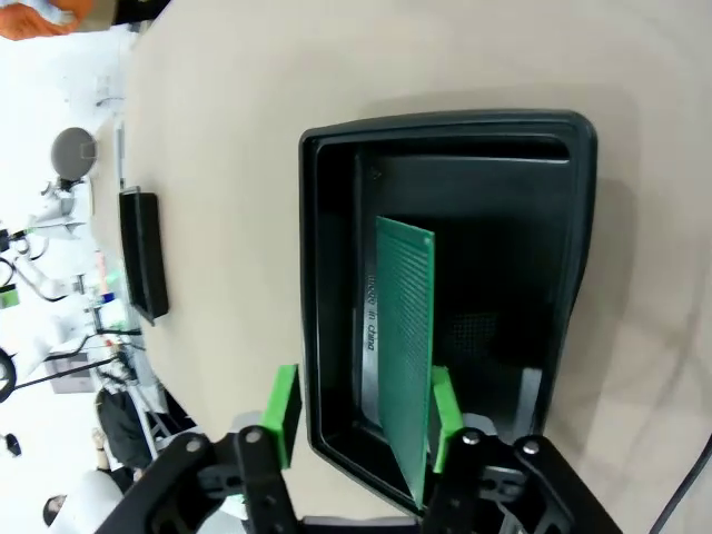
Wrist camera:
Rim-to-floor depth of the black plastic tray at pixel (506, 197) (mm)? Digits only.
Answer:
29
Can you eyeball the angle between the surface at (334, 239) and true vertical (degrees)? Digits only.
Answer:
7
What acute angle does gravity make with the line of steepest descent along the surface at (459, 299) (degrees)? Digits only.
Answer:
88
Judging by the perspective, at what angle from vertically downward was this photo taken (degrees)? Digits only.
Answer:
47
